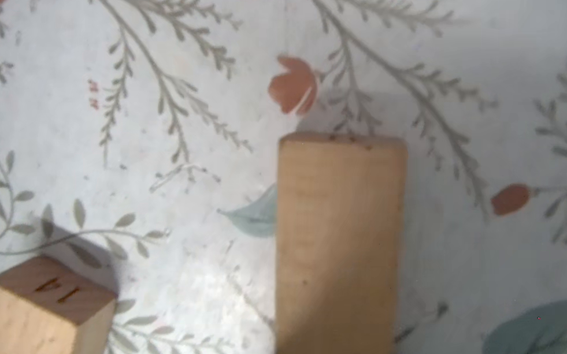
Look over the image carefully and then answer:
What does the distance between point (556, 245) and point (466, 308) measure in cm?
2.4

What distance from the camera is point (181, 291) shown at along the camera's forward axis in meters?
0.104

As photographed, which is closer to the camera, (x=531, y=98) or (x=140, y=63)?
(x=531, y=98)

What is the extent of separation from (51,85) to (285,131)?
5.9 centimetres

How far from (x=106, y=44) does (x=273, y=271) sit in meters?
0.064

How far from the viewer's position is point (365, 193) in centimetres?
7.2

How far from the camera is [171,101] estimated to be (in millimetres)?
95

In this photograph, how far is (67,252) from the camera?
11.1cm

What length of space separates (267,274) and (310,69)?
0.155 ft

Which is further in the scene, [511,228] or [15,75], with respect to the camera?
[15,75]

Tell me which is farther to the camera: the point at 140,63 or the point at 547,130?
the point at 140,63

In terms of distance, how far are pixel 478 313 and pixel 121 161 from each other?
92 mm

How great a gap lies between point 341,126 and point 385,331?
0.041 metres

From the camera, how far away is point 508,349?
0.280ft

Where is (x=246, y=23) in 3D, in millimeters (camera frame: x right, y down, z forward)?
(-8, -32, 86)

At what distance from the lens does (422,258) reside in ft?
0.284

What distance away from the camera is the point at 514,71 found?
0.074m

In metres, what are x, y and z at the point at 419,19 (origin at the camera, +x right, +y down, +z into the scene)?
(0.028, -0.031, 0.077)

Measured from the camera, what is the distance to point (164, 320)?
10.7 centimetres

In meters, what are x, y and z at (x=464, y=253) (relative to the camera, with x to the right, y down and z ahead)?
(0.041, 0.016, 0.084)

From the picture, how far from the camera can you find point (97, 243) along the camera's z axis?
0.354 ft
